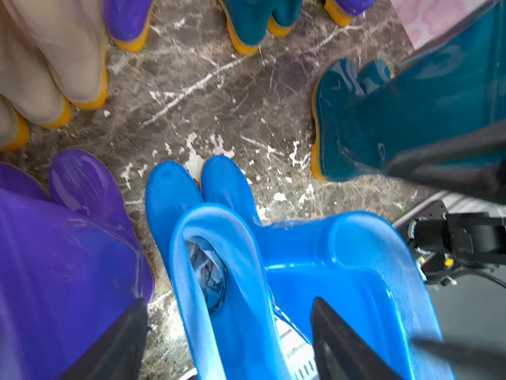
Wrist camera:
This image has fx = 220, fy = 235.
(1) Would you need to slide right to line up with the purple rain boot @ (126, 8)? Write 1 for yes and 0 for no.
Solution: 0
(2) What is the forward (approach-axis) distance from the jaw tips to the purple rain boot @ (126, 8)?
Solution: 13.4 inches.
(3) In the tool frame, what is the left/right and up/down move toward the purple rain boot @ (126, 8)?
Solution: Left: 6.0 inches, then up: 6.5 inches.
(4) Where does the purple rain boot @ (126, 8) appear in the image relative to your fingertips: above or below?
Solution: Above.
